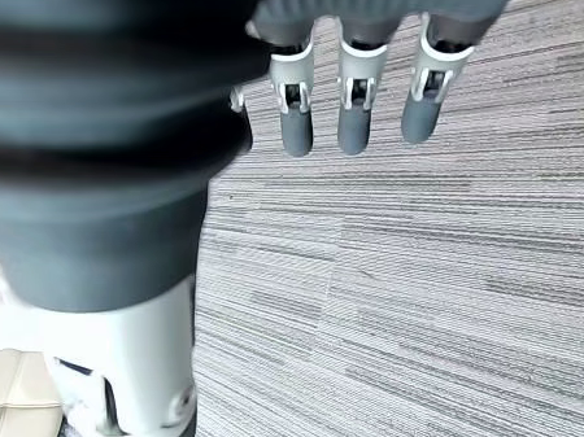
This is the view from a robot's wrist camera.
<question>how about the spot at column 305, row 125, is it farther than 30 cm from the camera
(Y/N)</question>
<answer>N.</answer>
